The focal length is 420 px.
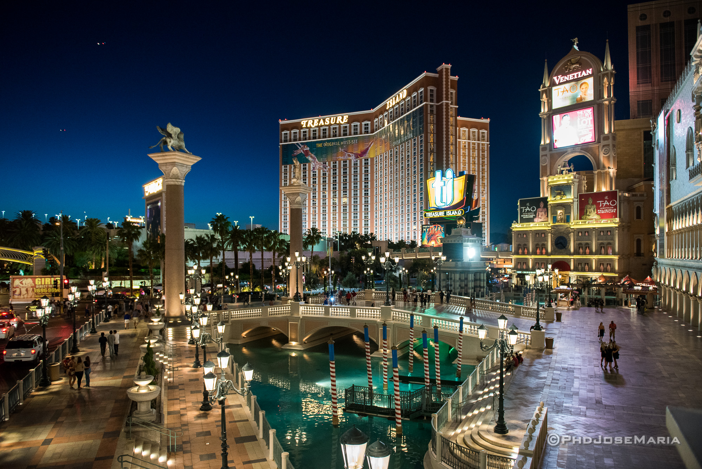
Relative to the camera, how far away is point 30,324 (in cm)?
3166

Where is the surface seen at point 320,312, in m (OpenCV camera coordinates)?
(-2.29, 5.84, 31.67)

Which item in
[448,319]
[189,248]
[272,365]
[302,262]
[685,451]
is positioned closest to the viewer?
[685,451]

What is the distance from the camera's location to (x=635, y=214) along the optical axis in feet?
220

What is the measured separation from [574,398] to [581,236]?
64.7 meters

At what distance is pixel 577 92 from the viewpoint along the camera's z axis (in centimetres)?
7538

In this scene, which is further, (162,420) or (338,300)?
(338,300)

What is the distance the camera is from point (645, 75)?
7238 cm

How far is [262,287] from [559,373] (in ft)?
142

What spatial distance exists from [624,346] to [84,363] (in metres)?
24.0

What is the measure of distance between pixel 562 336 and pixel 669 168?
23258 millimetres

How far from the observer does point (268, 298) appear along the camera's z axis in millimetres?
45125

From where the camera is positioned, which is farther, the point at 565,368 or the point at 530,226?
the point at 530,226

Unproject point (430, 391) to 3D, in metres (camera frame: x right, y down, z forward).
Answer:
(3.85, 7.56, 20.45)

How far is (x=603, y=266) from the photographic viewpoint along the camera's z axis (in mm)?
66938

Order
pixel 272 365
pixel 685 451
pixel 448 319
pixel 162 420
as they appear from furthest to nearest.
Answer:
pixel 272 365 > pixel 448 319 > pixel 162 420 > pixel 685 451

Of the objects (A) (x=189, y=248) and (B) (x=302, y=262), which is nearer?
(B) (x=302, y=262)

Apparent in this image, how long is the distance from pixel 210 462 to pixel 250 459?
1.06 m

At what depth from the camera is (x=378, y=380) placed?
26125 mm

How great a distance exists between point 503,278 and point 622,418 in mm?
70914

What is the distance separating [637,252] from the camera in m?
66.7

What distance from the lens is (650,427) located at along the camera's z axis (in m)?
11.0

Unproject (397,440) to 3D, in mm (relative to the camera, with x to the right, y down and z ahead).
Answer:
(1957, 8575, 17734)
